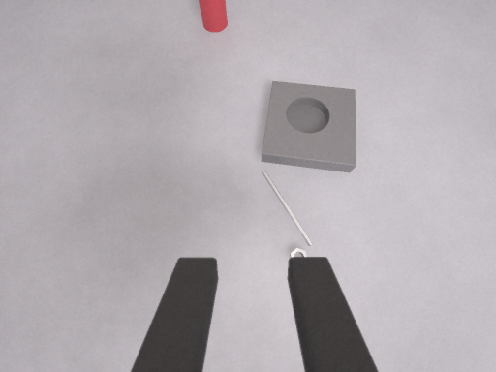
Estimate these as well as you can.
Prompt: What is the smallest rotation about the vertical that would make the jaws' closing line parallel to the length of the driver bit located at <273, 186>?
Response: 61 degrees

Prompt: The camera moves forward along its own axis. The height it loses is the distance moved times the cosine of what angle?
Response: 22 degrees

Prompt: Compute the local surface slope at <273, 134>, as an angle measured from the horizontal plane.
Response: 0 degrees

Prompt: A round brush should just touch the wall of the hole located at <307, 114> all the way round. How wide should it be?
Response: 3 cm

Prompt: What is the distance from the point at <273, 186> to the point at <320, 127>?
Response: 6 cm

